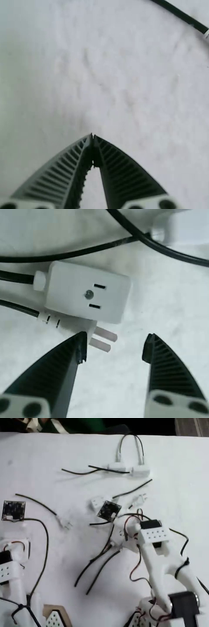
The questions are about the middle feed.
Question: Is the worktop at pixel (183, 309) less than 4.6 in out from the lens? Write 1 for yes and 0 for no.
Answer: 0

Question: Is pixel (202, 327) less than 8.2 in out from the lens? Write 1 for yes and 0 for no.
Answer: 1

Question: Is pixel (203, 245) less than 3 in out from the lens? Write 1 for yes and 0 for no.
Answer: 0

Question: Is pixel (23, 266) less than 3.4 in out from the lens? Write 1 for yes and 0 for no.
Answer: 0

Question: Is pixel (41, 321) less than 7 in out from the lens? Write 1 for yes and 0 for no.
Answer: 1

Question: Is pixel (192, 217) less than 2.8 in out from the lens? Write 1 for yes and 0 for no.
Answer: 0

